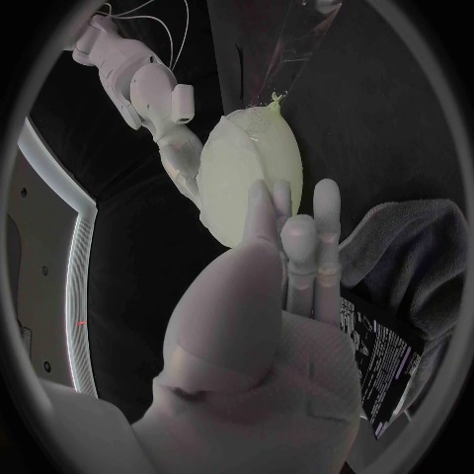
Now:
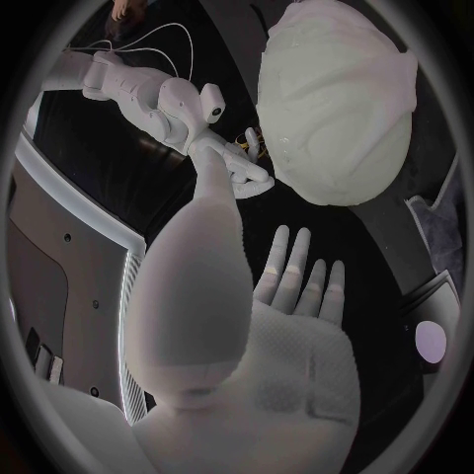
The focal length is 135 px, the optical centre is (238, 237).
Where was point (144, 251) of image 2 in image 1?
[94, 216]
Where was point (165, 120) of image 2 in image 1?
moved
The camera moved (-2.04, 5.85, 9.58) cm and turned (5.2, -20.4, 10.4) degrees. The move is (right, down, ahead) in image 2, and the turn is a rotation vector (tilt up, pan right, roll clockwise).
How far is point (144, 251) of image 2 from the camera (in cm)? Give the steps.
Same point in image 1: (94, 216)
Lens distortion: too large to triangulate
Depth ≈ 155.8 cm
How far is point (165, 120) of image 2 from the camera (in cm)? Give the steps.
Same point in image 1: it moved, so can't triangulate
Depth ≈ 18.0 cm
